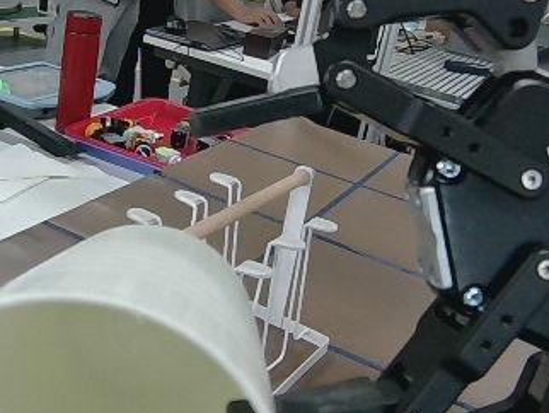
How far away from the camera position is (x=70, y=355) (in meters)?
0.202

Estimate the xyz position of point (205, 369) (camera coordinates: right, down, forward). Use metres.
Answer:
(-0.017, 0.040, 0.196)

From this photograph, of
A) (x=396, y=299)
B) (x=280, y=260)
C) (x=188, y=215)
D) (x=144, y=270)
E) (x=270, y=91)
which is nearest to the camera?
(x=144, y=270)

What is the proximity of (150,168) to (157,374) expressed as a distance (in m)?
1.091

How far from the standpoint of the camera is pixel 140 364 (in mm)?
203

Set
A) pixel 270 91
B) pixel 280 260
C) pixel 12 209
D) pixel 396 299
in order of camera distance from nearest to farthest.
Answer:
pixel 270 91 < pixel 280 260 < pixel 396 299 < pixel 12 209

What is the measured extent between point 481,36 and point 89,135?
119.1 cm

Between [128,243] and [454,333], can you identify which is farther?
[454,333]

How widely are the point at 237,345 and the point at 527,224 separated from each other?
10.3cm

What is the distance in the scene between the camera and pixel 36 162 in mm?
1265

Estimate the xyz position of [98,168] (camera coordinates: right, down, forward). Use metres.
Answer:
(-0.294, -0.064, 1.296)

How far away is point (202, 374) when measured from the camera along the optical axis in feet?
0.646

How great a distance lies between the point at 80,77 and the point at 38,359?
48.85 inches

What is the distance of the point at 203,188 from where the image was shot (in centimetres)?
112.0

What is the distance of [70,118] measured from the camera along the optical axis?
139.6 cm

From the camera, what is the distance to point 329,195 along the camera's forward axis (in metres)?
1.193

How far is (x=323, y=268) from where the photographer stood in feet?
3.183

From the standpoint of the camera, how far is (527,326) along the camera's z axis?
0.227 metres

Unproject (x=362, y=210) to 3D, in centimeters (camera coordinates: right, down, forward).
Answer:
(12.7, 0.6, 116.1)

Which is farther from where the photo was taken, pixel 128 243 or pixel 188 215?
pixel 188 215

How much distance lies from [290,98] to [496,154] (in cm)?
5.7

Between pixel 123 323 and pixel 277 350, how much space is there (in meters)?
0.594

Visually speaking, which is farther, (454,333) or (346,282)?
(346,282)
